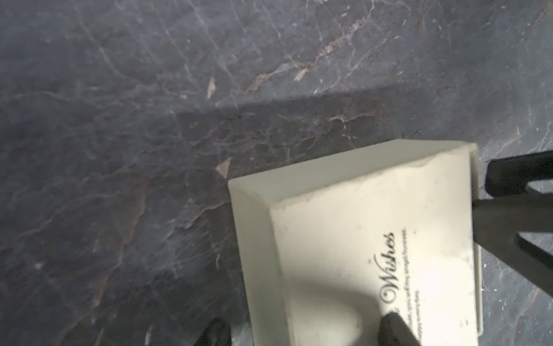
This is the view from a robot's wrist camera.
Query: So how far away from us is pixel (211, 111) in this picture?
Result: 10.2 centimeters
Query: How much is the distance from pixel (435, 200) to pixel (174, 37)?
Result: 9.6 centimeters
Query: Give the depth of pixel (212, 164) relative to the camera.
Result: 10.4 centimeters
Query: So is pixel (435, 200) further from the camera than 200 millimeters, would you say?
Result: no
